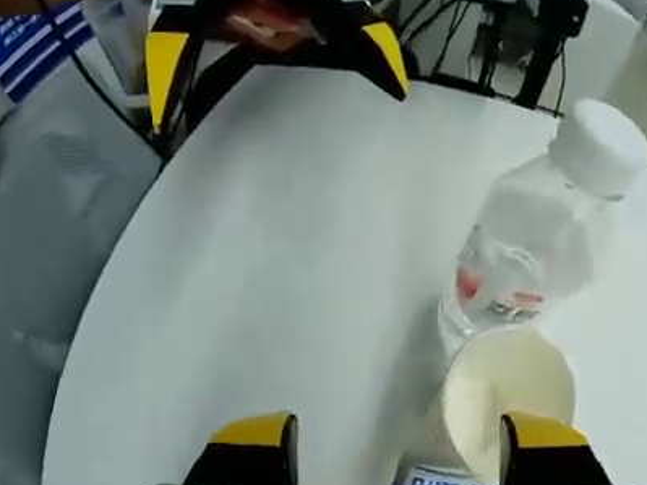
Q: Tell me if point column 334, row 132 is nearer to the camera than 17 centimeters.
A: no
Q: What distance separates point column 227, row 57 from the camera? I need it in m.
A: 0.743 meters
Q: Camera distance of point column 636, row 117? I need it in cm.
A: 158.2 centimeters
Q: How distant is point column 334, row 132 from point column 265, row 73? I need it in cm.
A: 17.3 centimeters
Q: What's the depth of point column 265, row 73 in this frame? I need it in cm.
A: 42.4 centimeters
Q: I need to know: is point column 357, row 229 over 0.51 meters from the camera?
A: no
